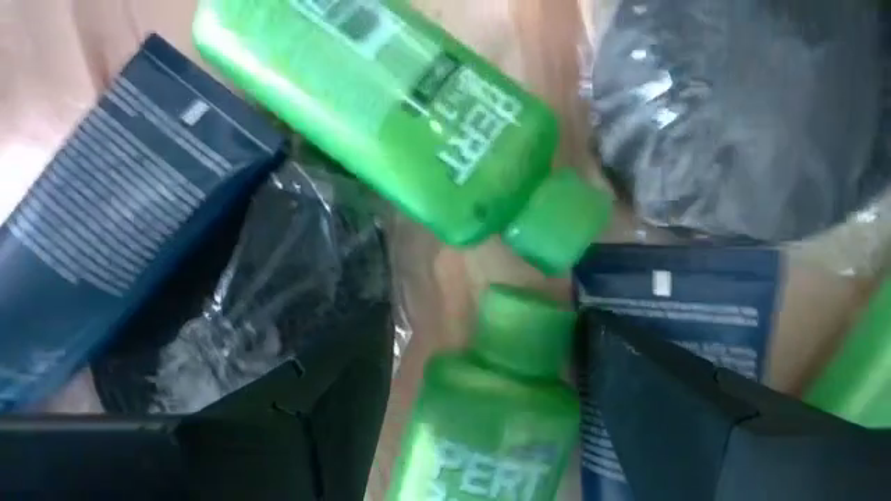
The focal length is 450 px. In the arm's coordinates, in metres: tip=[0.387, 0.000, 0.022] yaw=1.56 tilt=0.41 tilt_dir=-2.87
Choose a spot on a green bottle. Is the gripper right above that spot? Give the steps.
Green bottle: at (486, 416)
Where the gripper would land: (490, 333)
Offset right in the picture ~ 0.000 m
Offset up in the picture ~ -0.016 m
Picture right, in the arm's axes = (cos(yaw), sin(yaw)) = (cos(1.56), sin(1.56)) = (0.011, 1.000)
Picture up, in the arm's axes = (-sin(yaw), cos(yaw)) = (-1.000, 0.011)
Move = offset right * picture right + offset up * picture up = 0.000 * (0.011, 1.000) + (-0.016) * (-1.000, 0.011) = (0.016, 0.000) m
Goal = tip + move = (0.387, 0.000) + (0.016, 0.000) = (0.403, 0.000) m
Distance to move = sqrt(0.016**2 + 0.000**2) = 0.016 m
Lined up (within 0.02 m)? 0.016 < 0.02, so yes
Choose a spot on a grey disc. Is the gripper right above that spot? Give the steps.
Grey disc: at (737, 125)
Where the gripper would land: (490, 333)
Offset right in the picture ~ 0.056 m
Offset up in the picture ~ 0.047 m
Picture right, in the arm's axes = (cos(yaw), sin(yaw)) = (cos(1.56), sin(1.56)) = (0.011, 1.000)
Picture up, in the arm's axes = (-sin(yaw), cos(yaw)) = (-1.000, 0.011)
Move = offset right * picture right + offset up * picture up = 0.056 * (0.011, 1.000) + 0.047 * (-1.000, 0.011) = (-0.046, 0.057) m
Goal = tip + move = (0.387, 0.000) + (-0.046, 0.057) = (0.341, 0.057) m
Distance to move = sqrt((-0.046)**2 + 0.057**2) = 0.073 m
Lined up (within 0.02 m)? 0.073 >= 0.02, so no
